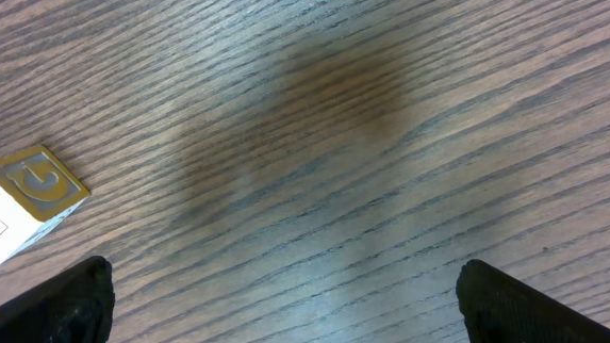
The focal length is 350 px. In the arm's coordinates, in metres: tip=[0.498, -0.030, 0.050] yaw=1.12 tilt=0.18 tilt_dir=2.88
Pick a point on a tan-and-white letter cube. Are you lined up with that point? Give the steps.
Tan-and-white letter cube: pixel (18, 194)
Spot straight below the gripper: (298, 201)
Gap right in the image ≈ -0.100 m
Gap up in the image ≈ 0.009 m
Image right, in the arm's axes = (cos(yaw), sin(yaw)) = (cos(1.12), sin(1.12)) = (0.436, 0.900)
Image up, in the arm's axes = (-sin(yaw), cos(yaw)) = (-0.900, 0.436)
Move = gap right * image right + gap up * image up = -0.100 * (0.436, 0.900) + 0.009 * (-0.900, 0.436) = (-0.052, -0.086) m
Goal = tip + move = (0.498, -0.030) + (-0.052, -0.086) = (0.446, -0.116) m
Distance to move = sqrt((-0.052)^2 + (-0.086)^2) = 0.100 m
Lined up (within 0.02 m)? 0.100 >= 0.02, so no
